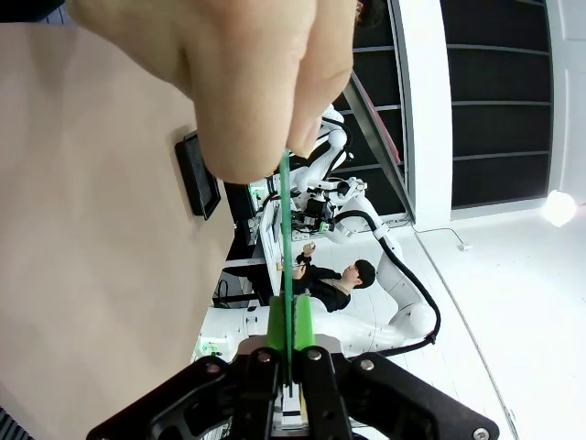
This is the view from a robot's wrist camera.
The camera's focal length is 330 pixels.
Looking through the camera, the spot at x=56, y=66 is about 0.288m away.
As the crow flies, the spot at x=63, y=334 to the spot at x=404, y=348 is 0.848m.
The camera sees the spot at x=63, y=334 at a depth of 0.275m.
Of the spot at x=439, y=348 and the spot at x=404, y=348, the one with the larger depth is the spot at x=439, y=348.
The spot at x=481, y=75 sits 3.888m from the camera.
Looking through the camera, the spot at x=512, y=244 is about 4.044m away.
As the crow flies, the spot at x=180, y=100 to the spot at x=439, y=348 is 3.181m.
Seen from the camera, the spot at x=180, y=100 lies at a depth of 0.687m.
